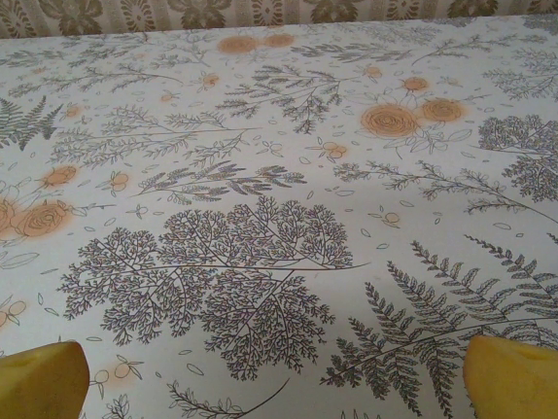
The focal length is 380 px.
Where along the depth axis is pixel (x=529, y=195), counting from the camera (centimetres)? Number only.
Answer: 22
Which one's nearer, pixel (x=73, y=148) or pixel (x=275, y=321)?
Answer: pixel (x=275, y=321)
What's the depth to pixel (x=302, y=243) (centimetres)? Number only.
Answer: 21
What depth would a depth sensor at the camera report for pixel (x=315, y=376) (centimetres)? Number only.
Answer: 16
